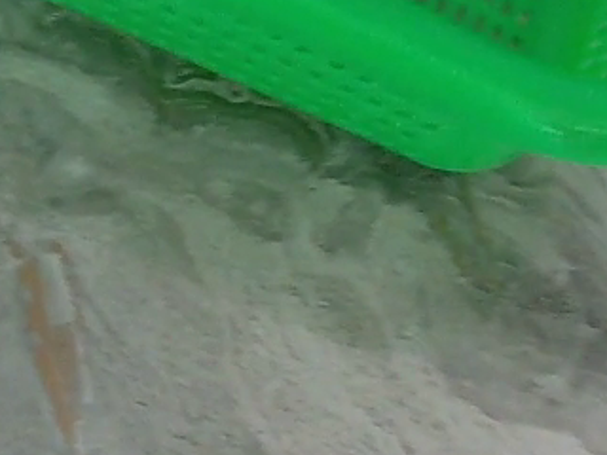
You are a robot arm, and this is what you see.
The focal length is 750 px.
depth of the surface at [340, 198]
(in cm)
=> 21.8
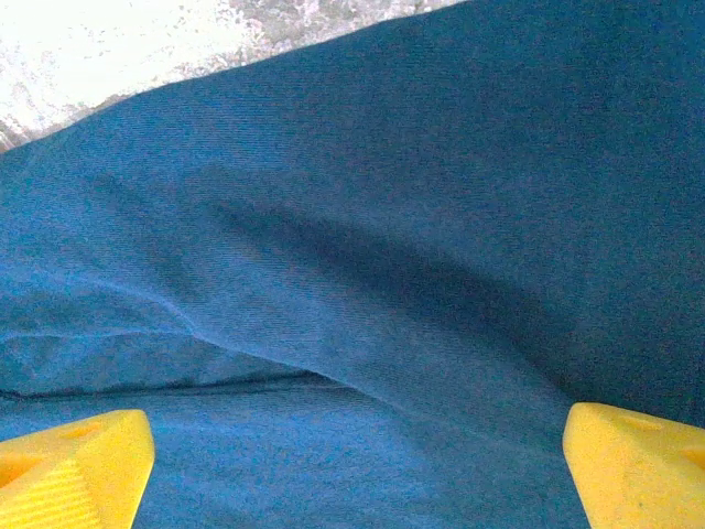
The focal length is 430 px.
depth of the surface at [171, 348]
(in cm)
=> 18.6
